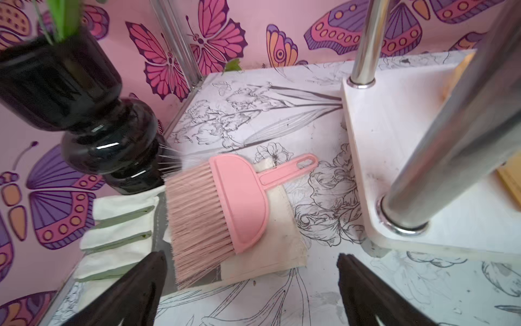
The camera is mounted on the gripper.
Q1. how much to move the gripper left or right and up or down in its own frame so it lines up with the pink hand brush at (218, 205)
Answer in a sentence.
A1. Aligning the claw with the pink hand brush at (218, 205) in the gripper's own frame takes 4 cm left and 5 cm down.

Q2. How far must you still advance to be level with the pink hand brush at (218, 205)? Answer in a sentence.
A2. Projected onto the approach axis, the distance from the fingertips to the pink hand brush comes to 11 cm.

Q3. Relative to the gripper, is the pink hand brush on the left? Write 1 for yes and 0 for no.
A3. 1

